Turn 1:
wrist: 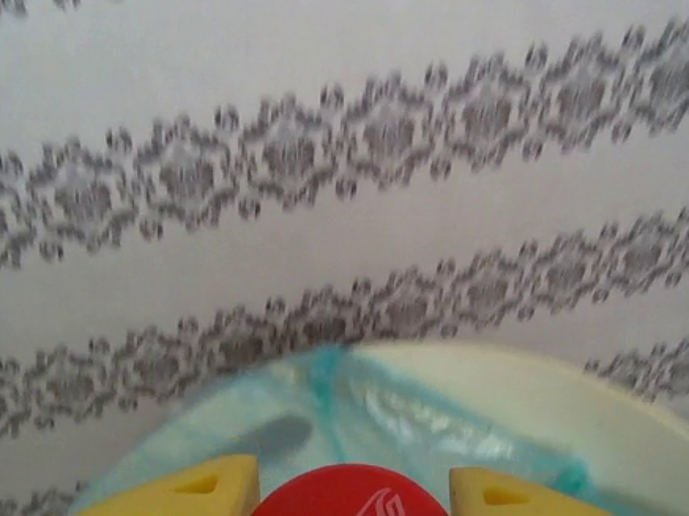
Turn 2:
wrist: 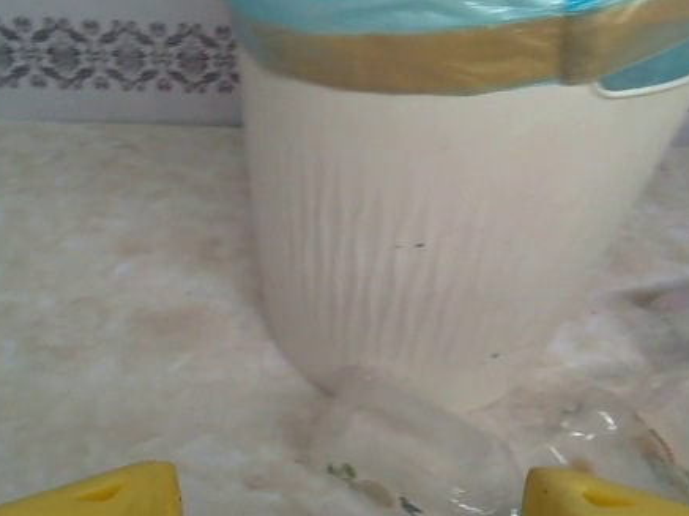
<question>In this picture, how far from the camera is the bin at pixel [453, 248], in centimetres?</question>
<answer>Somewhere near 28.9 cm.</answer>
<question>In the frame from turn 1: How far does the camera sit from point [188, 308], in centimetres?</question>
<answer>It's 40.6 cm away.</answer>
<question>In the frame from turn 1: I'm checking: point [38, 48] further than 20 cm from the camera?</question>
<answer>Yep</answer>
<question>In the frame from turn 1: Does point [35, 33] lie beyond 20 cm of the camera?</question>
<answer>Yep</answer>
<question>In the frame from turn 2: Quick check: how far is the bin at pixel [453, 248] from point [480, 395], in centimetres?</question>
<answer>Around 14.7 cm, point to point.</answer>
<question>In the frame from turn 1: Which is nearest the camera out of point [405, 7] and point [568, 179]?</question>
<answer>Point [405, 7] sits closer.</answer>
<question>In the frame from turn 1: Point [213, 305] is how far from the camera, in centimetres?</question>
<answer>40.8 cm, roughly.</answer>
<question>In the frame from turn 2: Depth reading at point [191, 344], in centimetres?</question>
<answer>Depth: 43.7 cm.</answer>
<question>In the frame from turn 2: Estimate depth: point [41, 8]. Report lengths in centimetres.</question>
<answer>Roughly 55.5 cm.</answer>
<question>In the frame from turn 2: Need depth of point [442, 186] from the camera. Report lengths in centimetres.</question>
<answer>About 26.4 cm.</answer>
